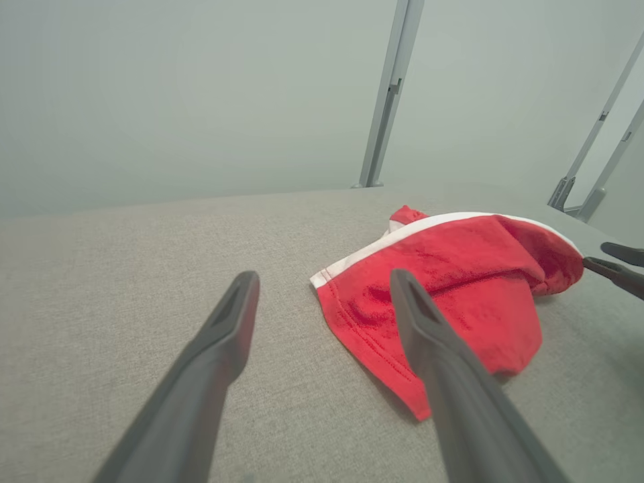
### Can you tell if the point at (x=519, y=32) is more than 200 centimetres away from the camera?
No.

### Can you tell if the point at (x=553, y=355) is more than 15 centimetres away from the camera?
Yes.

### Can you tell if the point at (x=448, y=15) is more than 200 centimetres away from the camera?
No.

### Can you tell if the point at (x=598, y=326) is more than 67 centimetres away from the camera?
No.

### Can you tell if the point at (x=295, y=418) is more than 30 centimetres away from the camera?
No.

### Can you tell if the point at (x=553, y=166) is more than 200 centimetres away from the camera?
No.

